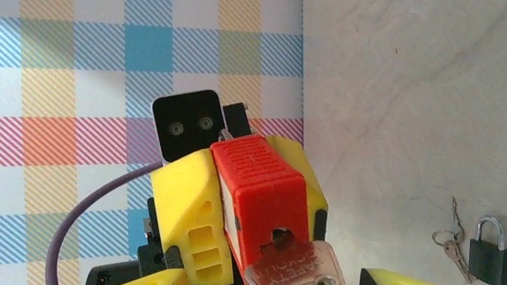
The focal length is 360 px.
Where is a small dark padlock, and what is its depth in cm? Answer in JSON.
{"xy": [489, 259], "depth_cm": 27.5}
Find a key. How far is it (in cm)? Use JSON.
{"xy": [451, 248], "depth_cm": 32.4}
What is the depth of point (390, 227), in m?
0.423
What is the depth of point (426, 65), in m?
0.358
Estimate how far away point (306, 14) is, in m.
0.686
